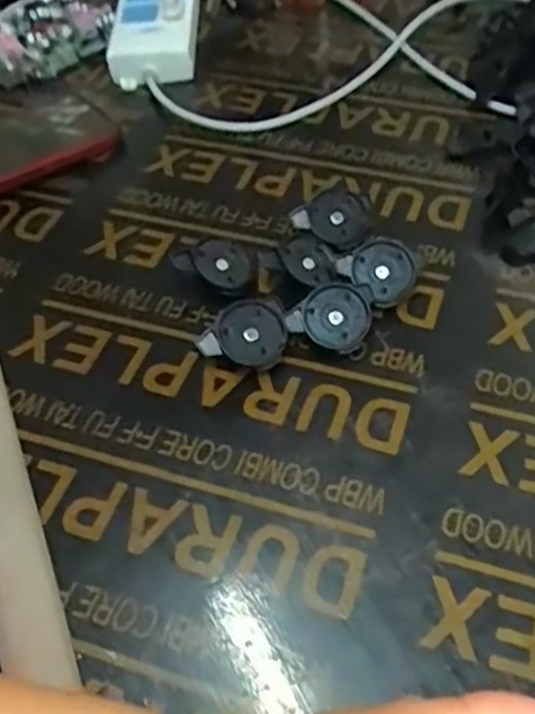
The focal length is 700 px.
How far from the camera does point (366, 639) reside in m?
0.342

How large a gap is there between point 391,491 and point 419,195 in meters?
0.250

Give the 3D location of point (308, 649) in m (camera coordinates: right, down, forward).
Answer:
(0.020, 0.143, 0.341)

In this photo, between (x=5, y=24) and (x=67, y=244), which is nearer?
(x=67, y=244)

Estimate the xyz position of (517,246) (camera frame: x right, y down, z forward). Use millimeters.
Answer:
(174, -77, 476)

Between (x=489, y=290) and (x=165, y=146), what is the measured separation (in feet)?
0.960

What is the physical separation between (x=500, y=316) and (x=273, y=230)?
17.8cm

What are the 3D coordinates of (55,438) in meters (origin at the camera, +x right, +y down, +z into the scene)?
(-0.127, 0.049, 0.430)

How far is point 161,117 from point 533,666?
0.529 meters

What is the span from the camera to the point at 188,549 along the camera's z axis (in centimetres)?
37.6

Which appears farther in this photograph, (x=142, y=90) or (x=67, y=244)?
(x=142, y=90)

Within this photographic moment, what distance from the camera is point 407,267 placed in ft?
1.513

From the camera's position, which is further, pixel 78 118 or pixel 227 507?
pixel 78 118

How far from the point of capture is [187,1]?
68.7 cm

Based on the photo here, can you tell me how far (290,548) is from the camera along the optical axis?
0.373m

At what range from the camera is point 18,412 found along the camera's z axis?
0.442 m

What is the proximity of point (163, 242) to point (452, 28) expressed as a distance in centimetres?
38.0

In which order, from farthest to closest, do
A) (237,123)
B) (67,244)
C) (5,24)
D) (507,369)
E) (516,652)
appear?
(5,24) > (237,123) > (67,244) > (507,369) > (516,652)

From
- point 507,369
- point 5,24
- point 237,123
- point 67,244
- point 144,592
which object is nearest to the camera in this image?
point 144,592

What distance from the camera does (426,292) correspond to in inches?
18.61

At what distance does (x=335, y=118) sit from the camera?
60.1 cm

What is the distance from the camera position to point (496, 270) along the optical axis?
0.481 metres

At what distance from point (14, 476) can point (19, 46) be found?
0.473 metres
